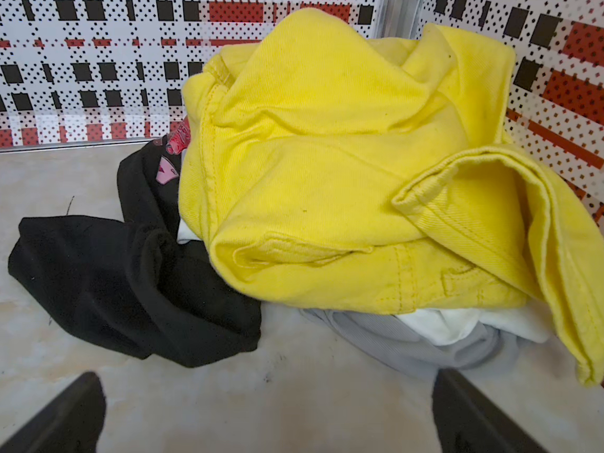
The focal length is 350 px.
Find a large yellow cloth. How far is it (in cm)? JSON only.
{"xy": [362, 196], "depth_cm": 19.9}
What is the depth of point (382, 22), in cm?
46.4
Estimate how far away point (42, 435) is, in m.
0.08
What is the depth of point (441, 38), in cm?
28.7
